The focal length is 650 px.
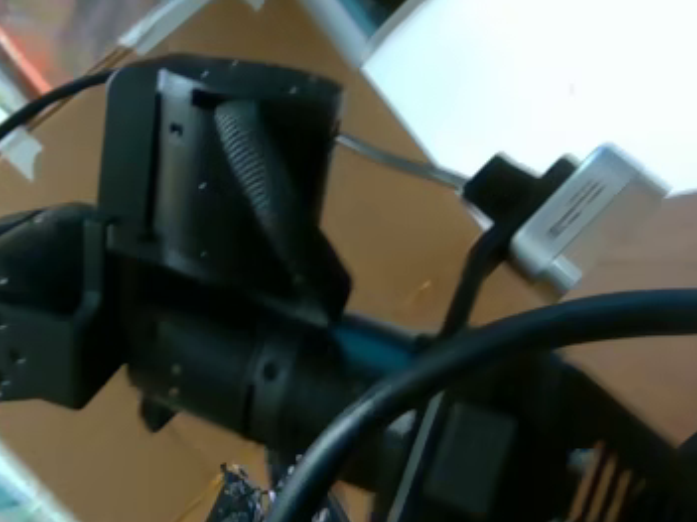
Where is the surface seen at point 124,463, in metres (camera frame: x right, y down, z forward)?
(-0.339, 0.306, 0.923)

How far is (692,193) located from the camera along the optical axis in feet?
2.50

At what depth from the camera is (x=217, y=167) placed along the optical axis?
0.592ft

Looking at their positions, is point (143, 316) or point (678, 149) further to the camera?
point (678, 149)

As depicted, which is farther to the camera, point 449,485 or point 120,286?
point 120,286

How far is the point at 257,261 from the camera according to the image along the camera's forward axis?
19.2cm

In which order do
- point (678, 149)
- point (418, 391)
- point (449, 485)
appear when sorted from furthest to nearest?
point (678, 149) > point (449, 485) > point (418, 391)

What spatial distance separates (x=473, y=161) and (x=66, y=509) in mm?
811

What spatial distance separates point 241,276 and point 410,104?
0.92 metres

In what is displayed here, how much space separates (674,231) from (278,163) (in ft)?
2.09

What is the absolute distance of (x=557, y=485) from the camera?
0.18 metres

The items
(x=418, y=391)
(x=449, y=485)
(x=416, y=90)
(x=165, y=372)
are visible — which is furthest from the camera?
(x=416, y=90)

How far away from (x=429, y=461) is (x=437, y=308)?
824 mm

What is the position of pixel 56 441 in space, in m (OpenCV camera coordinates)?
(-0.430, 0.267, 0.889)

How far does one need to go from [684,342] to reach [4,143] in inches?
34.06

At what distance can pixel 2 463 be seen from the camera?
860mm

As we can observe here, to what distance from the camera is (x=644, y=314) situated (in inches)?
3.62

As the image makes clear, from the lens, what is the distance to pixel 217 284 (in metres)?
0.20

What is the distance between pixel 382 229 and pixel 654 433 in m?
0.90

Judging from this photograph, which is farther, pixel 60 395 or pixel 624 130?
pixel 624 130

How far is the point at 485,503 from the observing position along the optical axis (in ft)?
0.56

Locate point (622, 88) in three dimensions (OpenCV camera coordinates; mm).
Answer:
(289, -184, 745)

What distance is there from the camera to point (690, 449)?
0.21m
